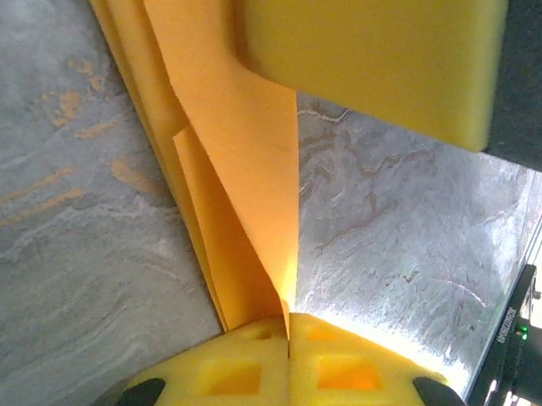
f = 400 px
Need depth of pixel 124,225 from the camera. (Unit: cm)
6.5
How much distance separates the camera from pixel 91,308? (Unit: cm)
6.3
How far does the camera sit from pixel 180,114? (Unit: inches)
2.5
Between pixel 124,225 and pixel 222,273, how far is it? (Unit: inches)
0.9
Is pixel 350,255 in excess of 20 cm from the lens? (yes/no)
no
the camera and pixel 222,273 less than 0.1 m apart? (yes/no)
yes
